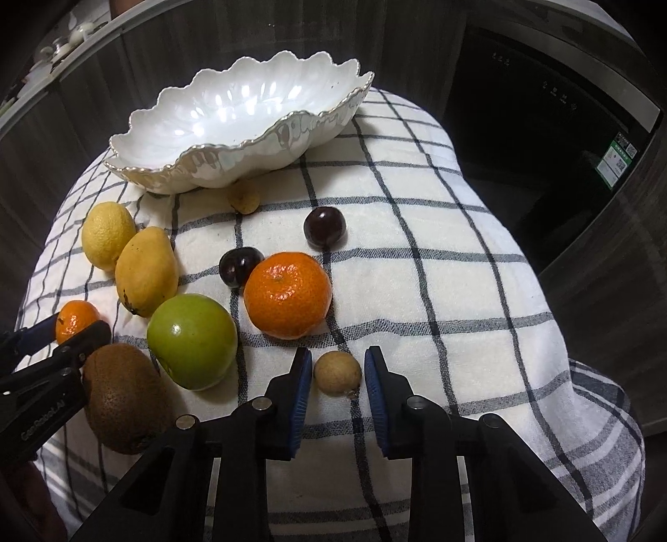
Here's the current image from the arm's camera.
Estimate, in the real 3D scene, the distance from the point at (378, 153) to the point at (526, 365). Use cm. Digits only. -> 22.5
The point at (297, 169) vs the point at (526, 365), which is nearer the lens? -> point at (526, 365)
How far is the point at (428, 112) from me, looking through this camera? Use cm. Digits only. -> 67.4
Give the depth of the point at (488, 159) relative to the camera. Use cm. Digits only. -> 55.9
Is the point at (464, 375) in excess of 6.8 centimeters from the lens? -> yes
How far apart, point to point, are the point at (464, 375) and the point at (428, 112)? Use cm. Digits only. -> 86.5
